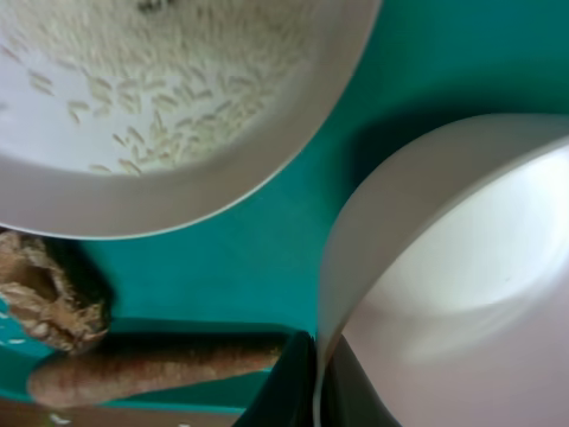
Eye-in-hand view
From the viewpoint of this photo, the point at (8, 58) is 11.9 cm away.
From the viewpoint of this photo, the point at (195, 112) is 12.7 cm away.
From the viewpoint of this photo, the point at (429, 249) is 13.5 cm away.
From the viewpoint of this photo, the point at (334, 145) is 13.4 cm away.
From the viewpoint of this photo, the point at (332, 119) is 13.0 cm away.
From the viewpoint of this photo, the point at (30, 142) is 13.2 cm away.
